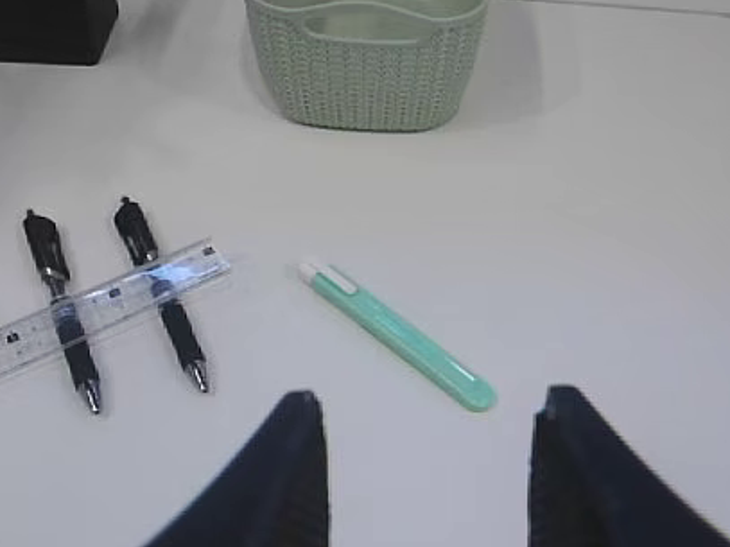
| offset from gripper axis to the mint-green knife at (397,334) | Left by 1 centimetre, then down by 16 centimetres. |
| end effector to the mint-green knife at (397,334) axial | 28 centimetres. |
